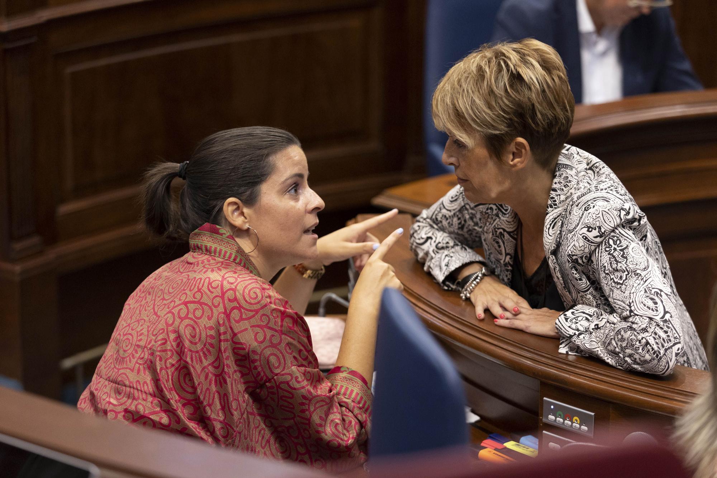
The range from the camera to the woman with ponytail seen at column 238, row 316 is 94 in.
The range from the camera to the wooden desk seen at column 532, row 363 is 95 in.
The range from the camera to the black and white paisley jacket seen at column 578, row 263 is 98 in.
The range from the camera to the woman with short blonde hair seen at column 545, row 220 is 101 in.
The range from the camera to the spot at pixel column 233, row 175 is 102 in.
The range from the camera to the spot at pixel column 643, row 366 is 92 in.
